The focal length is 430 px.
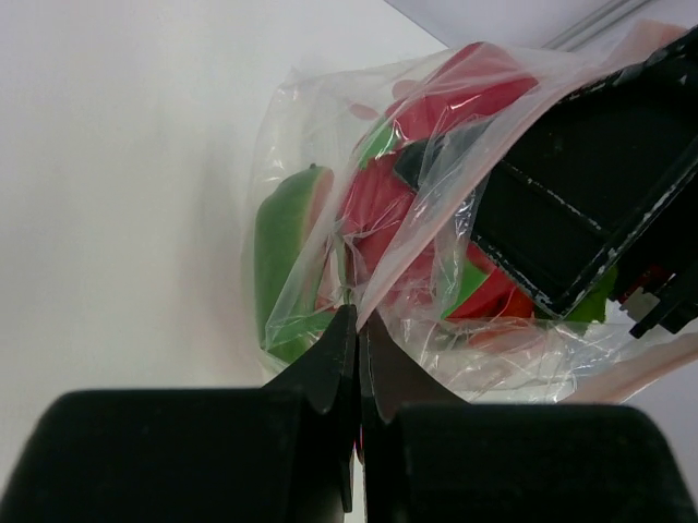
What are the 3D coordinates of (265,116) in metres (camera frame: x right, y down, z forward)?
(-0.083, -0.136, 0.396)

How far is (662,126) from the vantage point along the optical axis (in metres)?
0.109

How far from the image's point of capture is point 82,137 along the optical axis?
28.3 centimetres

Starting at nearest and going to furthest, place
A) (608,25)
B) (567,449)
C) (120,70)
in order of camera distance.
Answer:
(567,449) → (120,70) → (608,25)

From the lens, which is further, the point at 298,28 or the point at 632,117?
the point at 298,28

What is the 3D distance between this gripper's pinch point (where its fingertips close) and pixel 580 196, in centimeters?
7.9

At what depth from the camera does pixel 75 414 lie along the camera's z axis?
0.110 ft

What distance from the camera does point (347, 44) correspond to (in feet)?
1.709

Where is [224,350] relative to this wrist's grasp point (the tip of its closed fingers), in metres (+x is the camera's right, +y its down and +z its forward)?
(-0.095, 0.044, 0.157)

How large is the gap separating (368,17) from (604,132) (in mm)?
543

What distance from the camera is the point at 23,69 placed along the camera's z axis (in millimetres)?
273

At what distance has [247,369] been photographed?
315mm

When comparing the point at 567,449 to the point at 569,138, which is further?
the point at 569,138

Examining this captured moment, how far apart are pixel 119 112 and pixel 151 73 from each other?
0.161 ft

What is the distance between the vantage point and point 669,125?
108 mm

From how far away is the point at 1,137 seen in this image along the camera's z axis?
25.4 centimetres

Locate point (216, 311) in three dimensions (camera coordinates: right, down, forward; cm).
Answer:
(-10.1, 3.6, 31.0)

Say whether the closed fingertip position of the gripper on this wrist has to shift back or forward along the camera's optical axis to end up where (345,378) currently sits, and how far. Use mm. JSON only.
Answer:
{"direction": "back", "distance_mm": 64}

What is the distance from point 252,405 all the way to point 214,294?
0.969 ft

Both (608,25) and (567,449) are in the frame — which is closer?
(567,449)

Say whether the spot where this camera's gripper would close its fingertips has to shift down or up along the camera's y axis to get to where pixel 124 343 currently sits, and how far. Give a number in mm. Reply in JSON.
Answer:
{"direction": "down", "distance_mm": 32}

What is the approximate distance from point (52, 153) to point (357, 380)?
0.280 metres

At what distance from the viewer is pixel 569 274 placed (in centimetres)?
11.8

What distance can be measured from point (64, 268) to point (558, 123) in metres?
0.273

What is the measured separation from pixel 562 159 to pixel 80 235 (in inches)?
10.76

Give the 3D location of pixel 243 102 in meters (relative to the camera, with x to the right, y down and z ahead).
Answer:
(-0.101, -0.144, 0.384)

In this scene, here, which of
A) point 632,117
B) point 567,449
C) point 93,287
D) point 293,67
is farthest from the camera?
point 293,67
